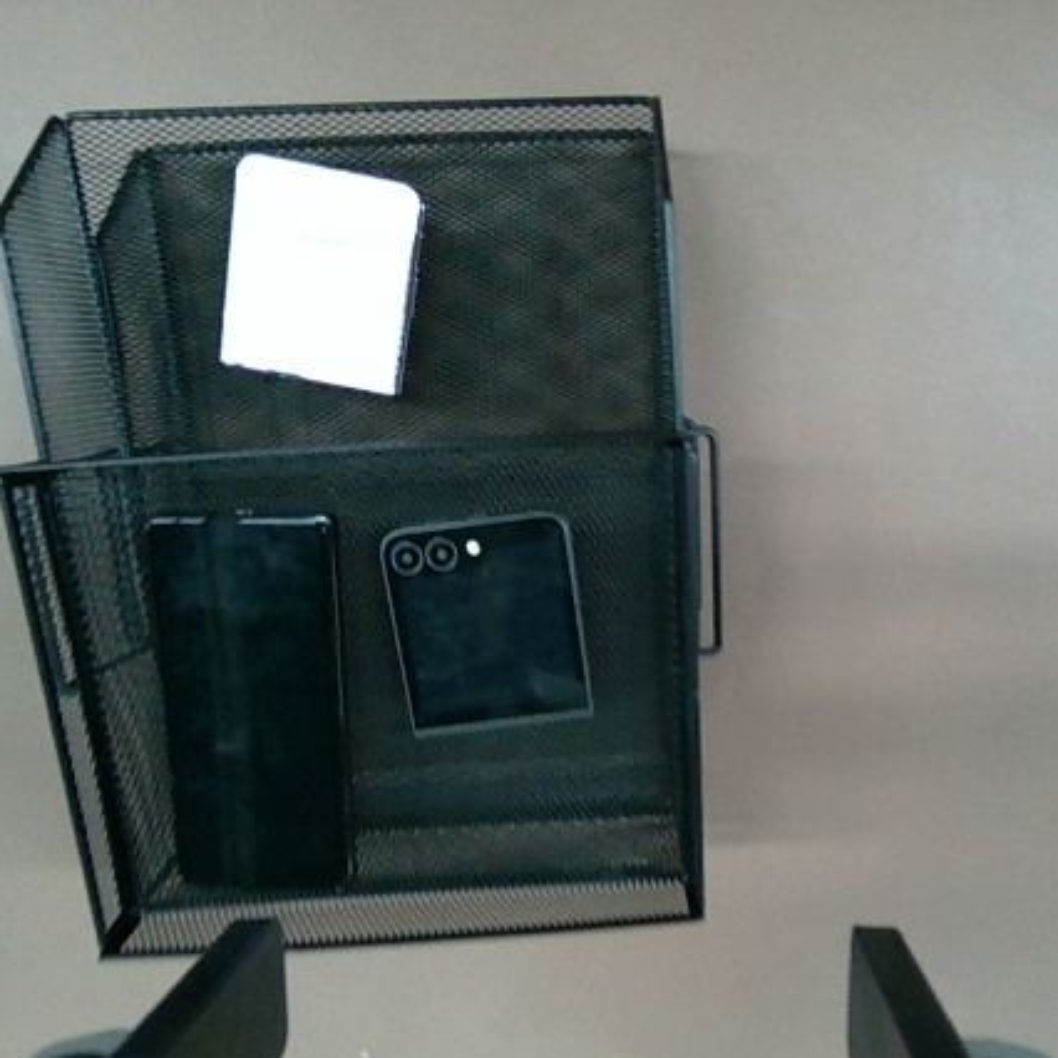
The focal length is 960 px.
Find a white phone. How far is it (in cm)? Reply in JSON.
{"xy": [326, 237], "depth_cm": 43.6}
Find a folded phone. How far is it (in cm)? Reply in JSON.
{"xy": [485, 624], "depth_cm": 49.8}
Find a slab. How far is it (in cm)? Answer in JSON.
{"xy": [244, 704], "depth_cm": 44.0}
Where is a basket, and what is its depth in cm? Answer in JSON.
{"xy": [336, 113], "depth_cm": 40.6}
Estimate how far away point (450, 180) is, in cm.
45.6
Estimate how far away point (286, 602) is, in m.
0.44
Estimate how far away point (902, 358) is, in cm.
49.0
